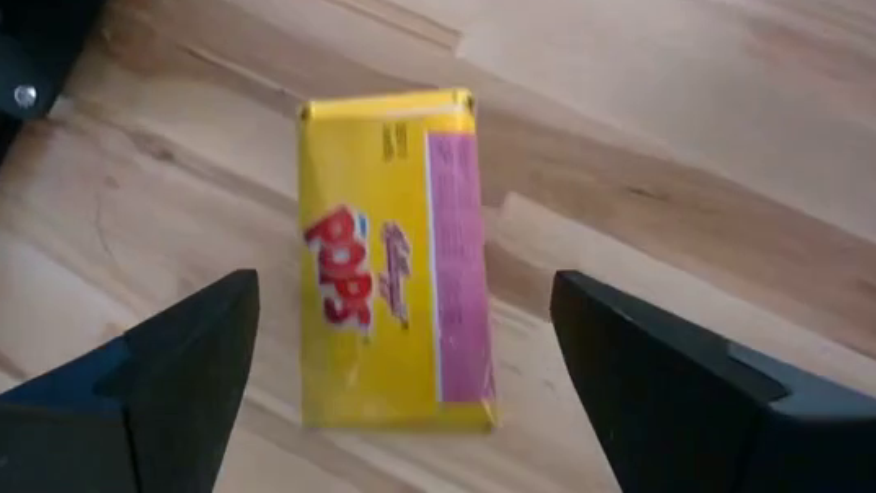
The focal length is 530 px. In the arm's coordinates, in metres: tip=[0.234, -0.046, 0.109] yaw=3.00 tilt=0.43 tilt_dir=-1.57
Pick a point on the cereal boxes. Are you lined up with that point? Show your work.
Cereal boxes: at (393, 255)
Where the gripper would land: (412, 296)
Offset right in the picture ≈ -0.004 m
Offset up in the picture ≈ 0.008 m
Picture right, in the arm's axes = (cos(yaw), sin(yaw)) = (cos(3.00), sin(3.00)) = (-0.990, 0.141)
Picture up, in the arm's axes = (-sin(yaw), cos(yaw)) = (-0.141, -0.990)
Move = offset right · picture right + offset up · picture up = -0.004 · (-0.990, 0.141) + 0.008 · (-0.141, -0.990) = (0.003, -0.008) m
New position = tip + move = (0.234, -0.046) + (0.003, -0.008) = (0.237, -0.054) m
Length of the move = √(0.003² + (-0.008)²) = 0.009 m
Lined up (within 0.02 m)? 0.009 < 0.02, so yes
